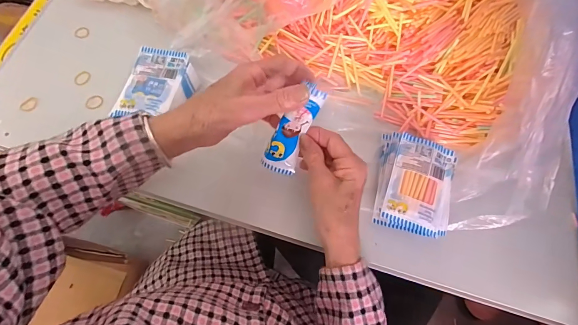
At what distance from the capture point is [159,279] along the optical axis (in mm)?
441

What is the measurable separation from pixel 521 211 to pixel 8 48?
704mm

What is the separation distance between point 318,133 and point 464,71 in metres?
0.22

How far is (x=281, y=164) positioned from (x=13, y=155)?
0.793 feet

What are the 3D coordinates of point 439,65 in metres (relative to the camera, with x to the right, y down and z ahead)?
(0.196, -0.127, 0.418)

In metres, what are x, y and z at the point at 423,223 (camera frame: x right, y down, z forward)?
(0.144, 0.065, 0.342)

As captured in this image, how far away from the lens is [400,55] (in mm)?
419

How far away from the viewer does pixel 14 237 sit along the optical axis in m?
0.25

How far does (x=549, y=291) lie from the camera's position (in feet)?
1.22

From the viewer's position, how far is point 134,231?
978mm

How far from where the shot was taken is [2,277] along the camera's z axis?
0.22 metres

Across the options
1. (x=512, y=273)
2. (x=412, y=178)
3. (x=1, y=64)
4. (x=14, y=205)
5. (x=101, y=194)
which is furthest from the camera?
(x=1, y=64)

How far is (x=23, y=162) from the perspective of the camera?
0.890 ft

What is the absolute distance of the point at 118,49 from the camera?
18.27 inches

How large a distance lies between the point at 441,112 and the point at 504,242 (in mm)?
184

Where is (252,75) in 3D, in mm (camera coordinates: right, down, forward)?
(-34, -82, 303)

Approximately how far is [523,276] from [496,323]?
0.60m

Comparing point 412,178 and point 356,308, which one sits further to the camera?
point 412,178

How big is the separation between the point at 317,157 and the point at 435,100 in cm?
20.1

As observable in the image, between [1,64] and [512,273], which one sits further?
[1,64]

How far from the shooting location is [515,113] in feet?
1.17

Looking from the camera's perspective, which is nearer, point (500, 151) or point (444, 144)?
point (500, 151)

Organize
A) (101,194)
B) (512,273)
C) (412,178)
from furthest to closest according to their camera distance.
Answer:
(512,273) → (412,178) → (101,194)
